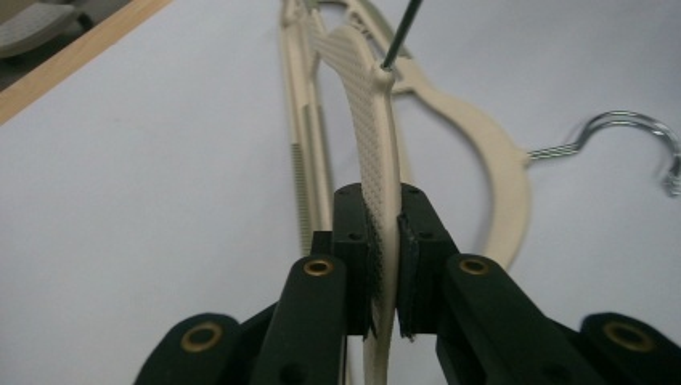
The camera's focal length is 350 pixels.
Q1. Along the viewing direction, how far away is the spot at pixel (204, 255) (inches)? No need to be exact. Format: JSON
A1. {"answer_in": 8}

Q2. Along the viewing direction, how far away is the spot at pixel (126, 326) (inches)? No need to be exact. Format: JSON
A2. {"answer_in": 8}

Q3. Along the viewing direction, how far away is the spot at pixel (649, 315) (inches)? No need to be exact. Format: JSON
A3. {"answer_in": 6}

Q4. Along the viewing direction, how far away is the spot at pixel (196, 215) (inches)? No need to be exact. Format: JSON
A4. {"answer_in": 9}

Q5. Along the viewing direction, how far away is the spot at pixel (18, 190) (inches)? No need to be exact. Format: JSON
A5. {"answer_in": 11}

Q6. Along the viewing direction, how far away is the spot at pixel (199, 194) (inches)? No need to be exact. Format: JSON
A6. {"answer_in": 9}

